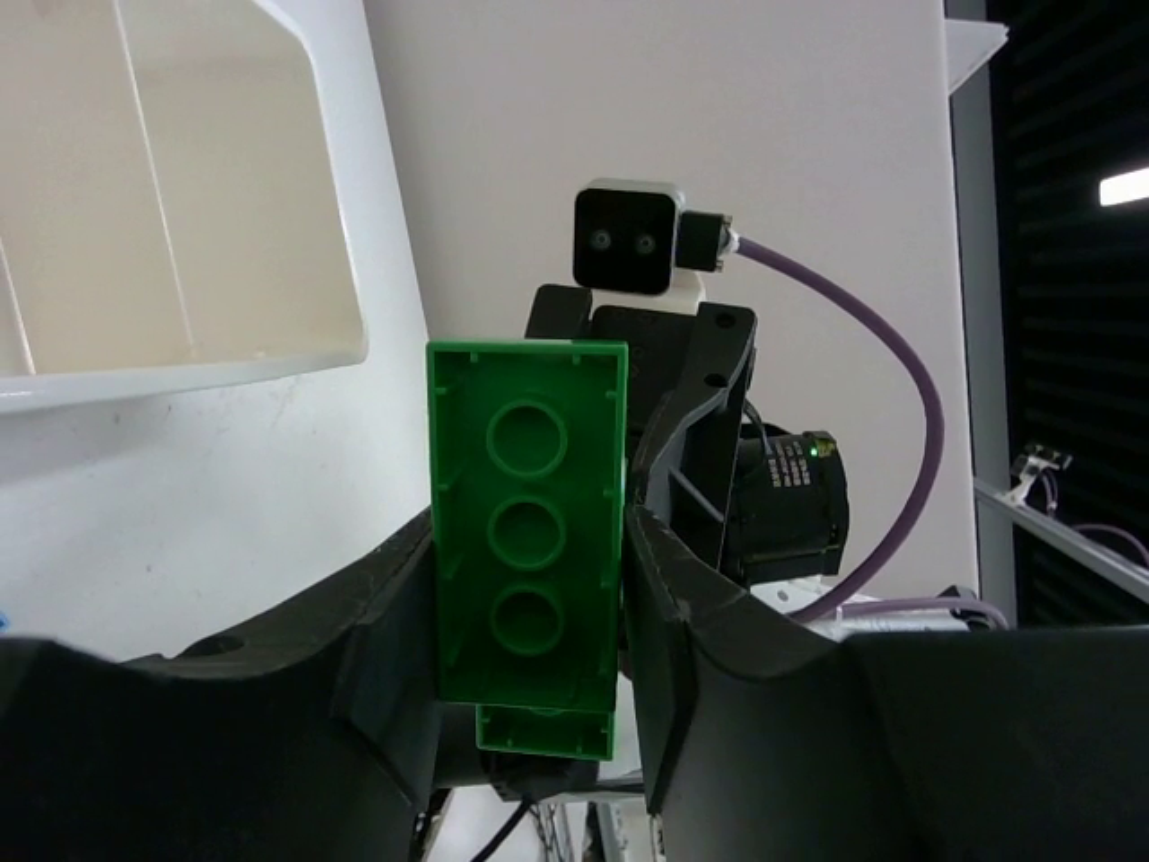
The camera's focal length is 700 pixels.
the green brick at (528, 413) real width - 3.1 cm
the green brick at (528, 413) real-world length - 6.2 cm
